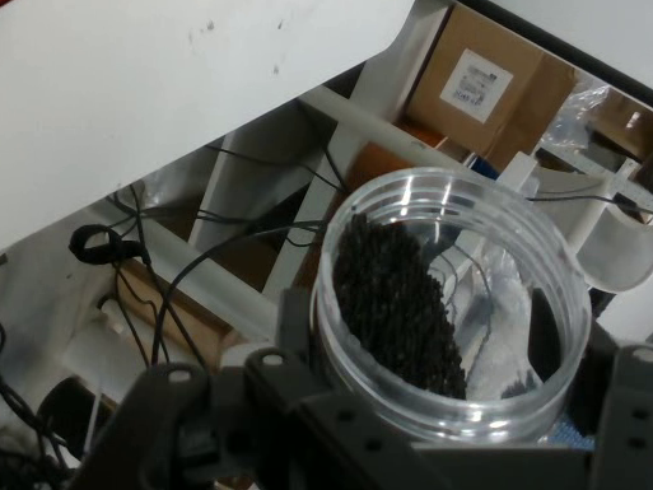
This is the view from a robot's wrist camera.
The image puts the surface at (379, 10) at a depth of 74 cm.
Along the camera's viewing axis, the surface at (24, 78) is 36 cm out.
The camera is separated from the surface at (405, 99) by 146 cm.
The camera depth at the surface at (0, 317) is 156 cm.
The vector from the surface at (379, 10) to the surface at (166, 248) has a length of 38 cm.
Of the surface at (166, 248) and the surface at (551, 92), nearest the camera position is the surface at (166, 248).
